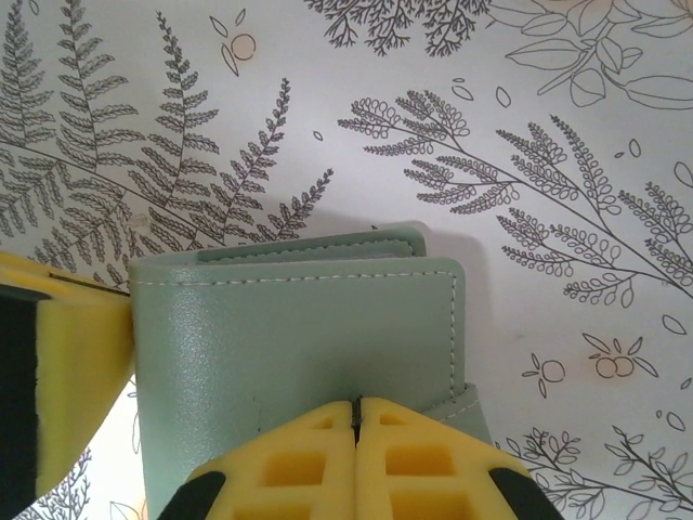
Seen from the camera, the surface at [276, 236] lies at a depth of 12 cm.
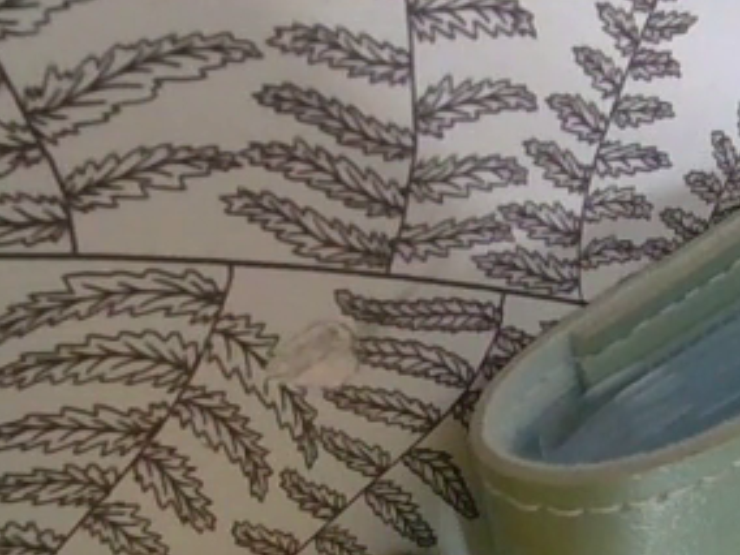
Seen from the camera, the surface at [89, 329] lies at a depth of 7 cm.
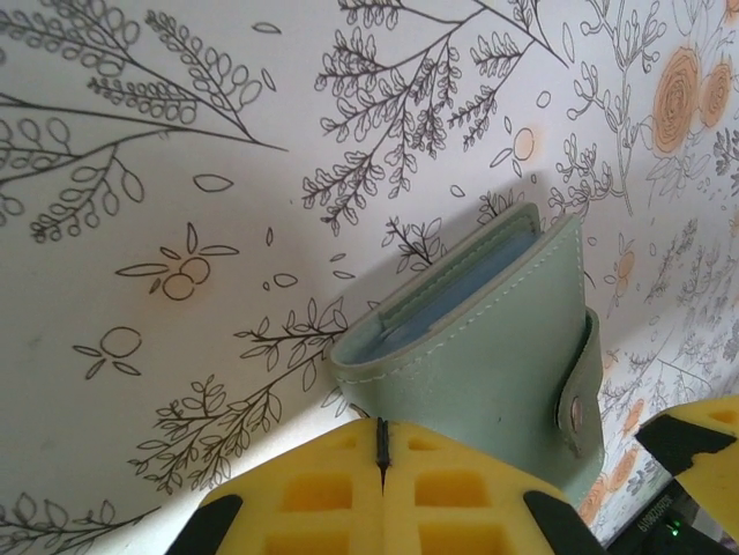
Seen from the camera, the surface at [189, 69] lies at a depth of 7 cm.
